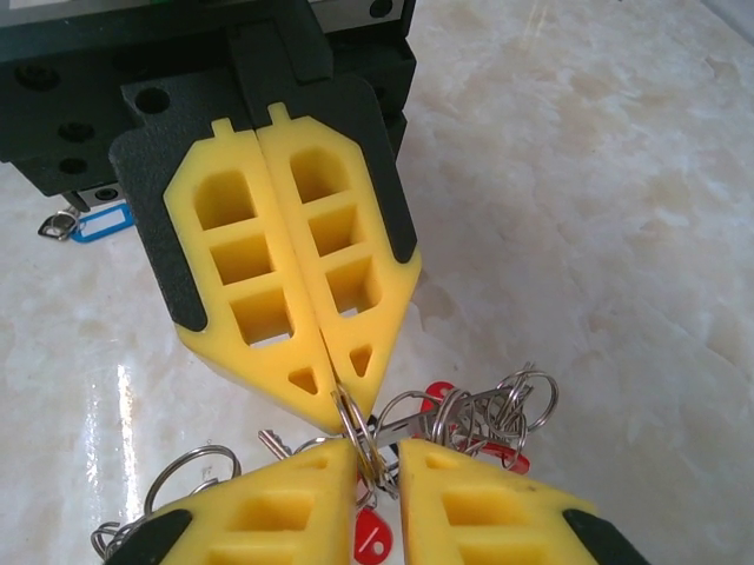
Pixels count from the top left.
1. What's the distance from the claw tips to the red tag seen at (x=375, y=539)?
Around 0.170 meters
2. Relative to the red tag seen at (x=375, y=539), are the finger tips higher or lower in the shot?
Higher
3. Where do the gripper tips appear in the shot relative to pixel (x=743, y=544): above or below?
Above
